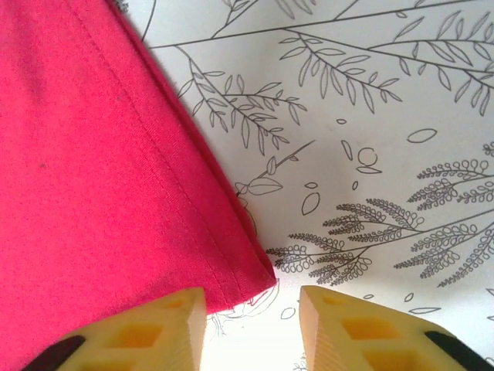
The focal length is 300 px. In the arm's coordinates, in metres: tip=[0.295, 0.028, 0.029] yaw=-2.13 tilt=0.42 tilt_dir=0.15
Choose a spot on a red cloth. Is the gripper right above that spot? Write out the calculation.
Red cloth: pixel (122, 216)
Going straight down, the gripper lands at: (265, 277)
Gap right in the image ≈ -0.059 m
Gap up in the image ≈ 0.020 m
Image right, in the arm's axes = (cos(yaw), sin(yaw)) = (cos(-2.13), sin(-2.13)) = (-0.531, -0.848)
Image up, in the arm's axes = (-sin(yaw), cos(yaw)) = (0.848, -0.531)
Move = gap right × image right + gap up × image up = -0.059 × (-0.531, -0.848) + 0.020 × (0.848, -0.531) = (0.048, 0.039) m
Goal = tip + move = (0.295, 0.028) + (0.048, 0.039) = (0.343, 0.067) m
Length of the move = √(0.048² + 0.039²) = 0.062 m
Lined up (within 0.02 m)? 0.062 ≥ 0.02, so no
